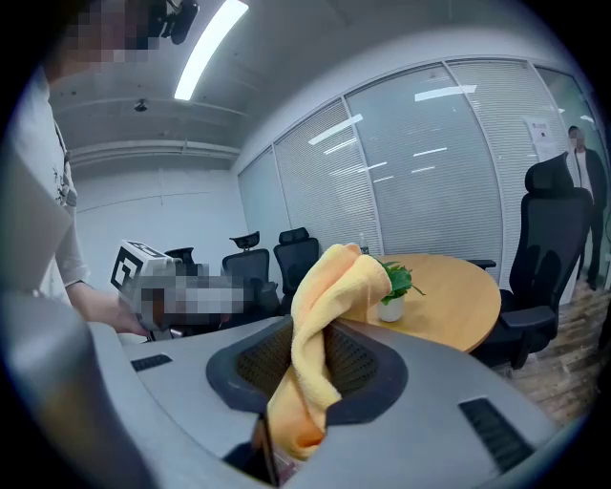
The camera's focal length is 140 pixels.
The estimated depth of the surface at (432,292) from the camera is 0.45 metres.
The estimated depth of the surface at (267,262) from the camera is 1.39 metres.
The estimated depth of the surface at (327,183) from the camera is 1.44 metres.
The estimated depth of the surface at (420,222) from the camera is 1.00 metres.
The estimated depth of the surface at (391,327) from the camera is 0.37 metres.
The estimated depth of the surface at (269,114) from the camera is 1.71 metres.
